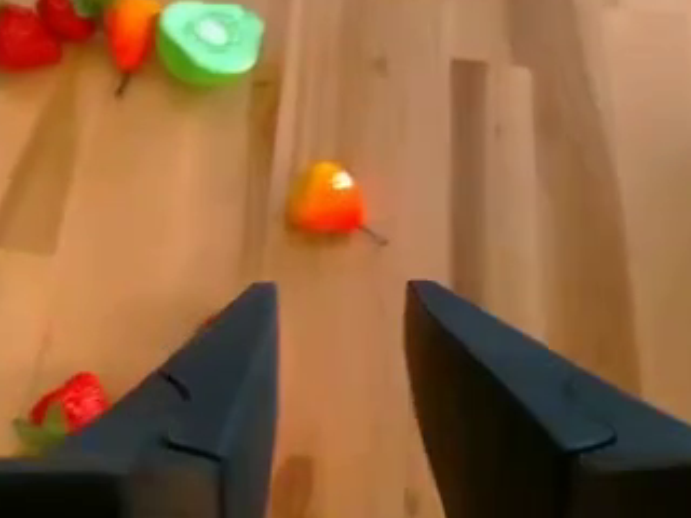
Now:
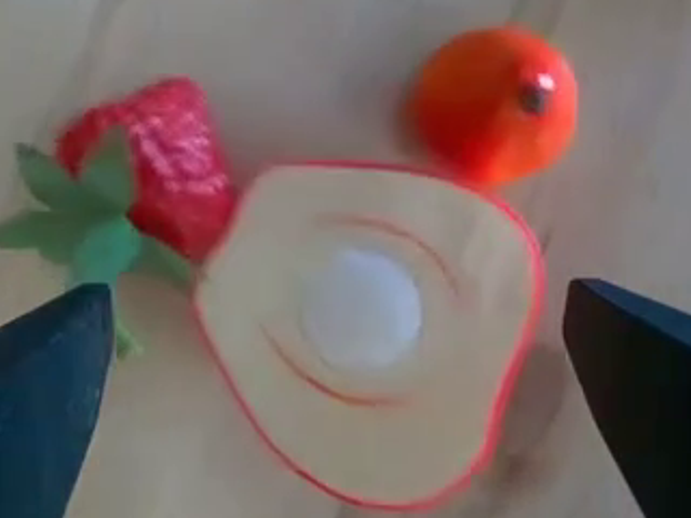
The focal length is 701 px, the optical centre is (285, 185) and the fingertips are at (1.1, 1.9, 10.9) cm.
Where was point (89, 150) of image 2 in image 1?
[45, 413]
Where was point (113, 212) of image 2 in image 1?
[60, 437]
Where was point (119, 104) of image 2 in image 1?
[57, 390]
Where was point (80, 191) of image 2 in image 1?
[44, 433]
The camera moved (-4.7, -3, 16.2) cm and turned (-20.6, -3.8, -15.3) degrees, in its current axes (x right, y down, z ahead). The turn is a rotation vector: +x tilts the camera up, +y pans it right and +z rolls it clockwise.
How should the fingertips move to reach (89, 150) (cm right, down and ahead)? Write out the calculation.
Match in image 1: (45, 413)
Lens distortion: small
Corrected for the turn = (45, 413) rotated by (20.6, 3.8, 15.3) degrees = (87, 93)
Shift in y = 93 - 150 = -57 px
Pixels from centre = 93 - 185 = -92 px
Depth = (focal length * move down - pixels from centre * move ahead) / shift = (701 * (-3) - (-92) * 16.2) / (-57) = (-2103 - (-1490.4)) / (-57) = -612.6 / (-57) = 10.7 cm
Right of the camera = (x - centre x) * depth / focal length = (89 - 285) * 10.7 / 701 = -3.0 cm
Down from the camera = (y - centre y) * depth / focal length = (150 - 185) * 10.7 / 701 = -0.5 cm
From the fingertips = (right, down, depth) - fingertips = (-3.0, -0.5, 10.7) - (1.1, 1.9, 10.9) = (-4.1, -2.4, -0.2) cm
Between the fingers? no
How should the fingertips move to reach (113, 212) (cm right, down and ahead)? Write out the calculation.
Match in image 1: (60, 437)
Lens distortion: small
Corrected for the turn = (60, 437) rotated by (20.6, 3.8, 15.3) degrees = (97, 119)
Shift in y = 119 - 212 = -93 px
Pixels from centre = 119 - 185 = -66 px
Depth = (focal length * move down - pixels from centre * move ahead) / shift = (701 * (-3) - (-66) * 16.2) / (-93) = (-2103 - (-1069.2)) / (-93) = -1033.8 / (-93) = 11.1 cm
Right of the camera = (x - centre x) * depth / focal length = (113 - 285) * 11.1 / 701 = -2.7 cm
Down from the camera = (y - centre y) * depth / focal length = (212 - 185) * 11.1 / 701 = 0.4 cm
From the fingertips = (right, down, depth) - fingertips = (-2.7, 0.4, 11.1) - (1.1, 1.9, 10.9) = (-3.8, -1.5, 0.2) cm
Between the fingers? maybe
